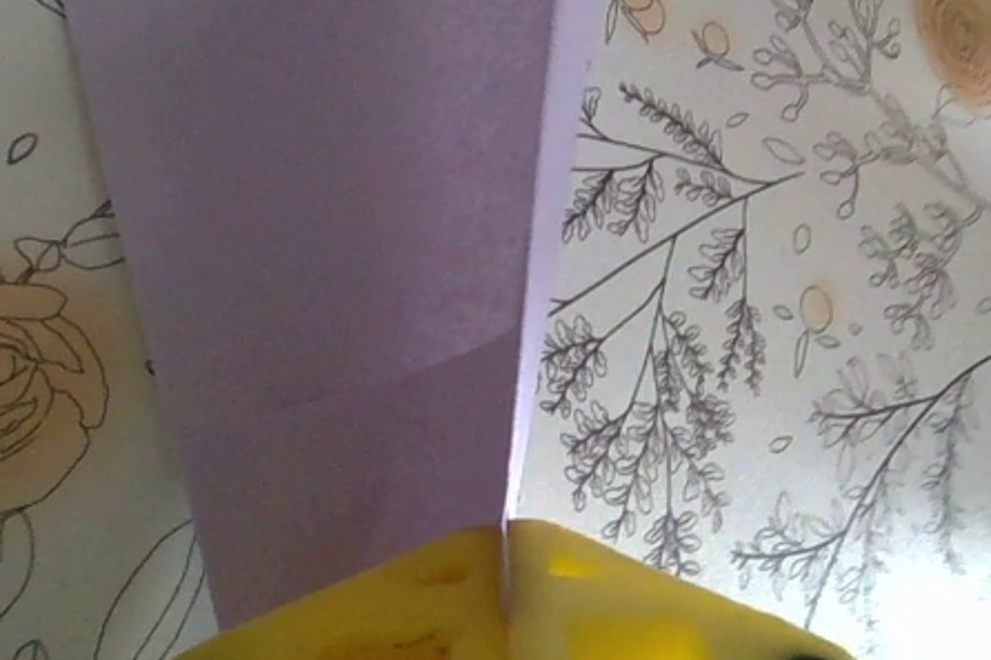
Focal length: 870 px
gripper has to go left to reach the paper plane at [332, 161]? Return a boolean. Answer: True
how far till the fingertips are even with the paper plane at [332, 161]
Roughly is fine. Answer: Something like 4 cm.
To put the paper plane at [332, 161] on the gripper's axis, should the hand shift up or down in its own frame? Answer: You'd move up.
